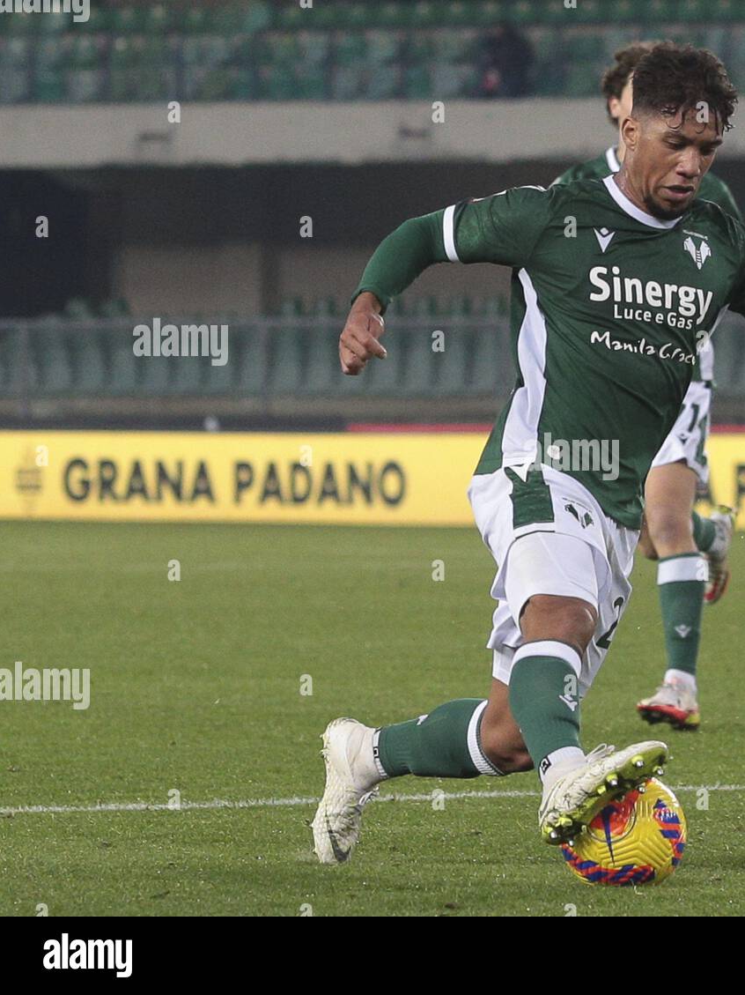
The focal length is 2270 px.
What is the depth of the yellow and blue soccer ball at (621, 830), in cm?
474.6
